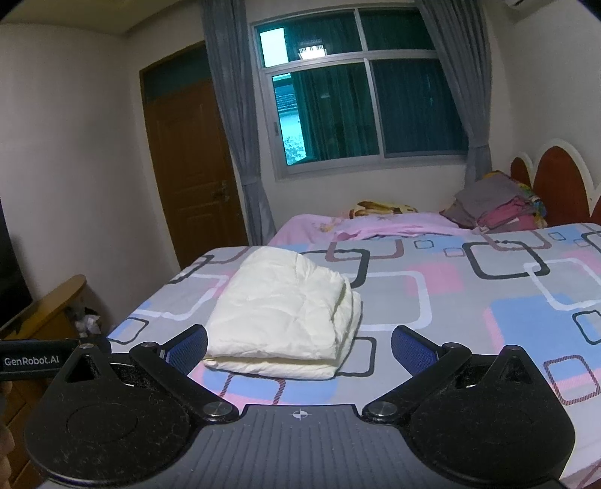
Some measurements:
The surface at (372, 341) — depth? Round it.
Roughly 0.5m.
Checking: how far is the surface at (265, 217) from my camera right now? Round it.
It's about 2.3m away.
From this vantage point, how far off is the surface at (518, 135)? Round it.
I'd estimate 1.6m.
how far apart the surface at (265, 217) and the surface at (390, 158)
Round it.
approx 1.1m
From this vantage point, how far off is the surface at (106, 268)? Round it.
Depth: 2.0m.
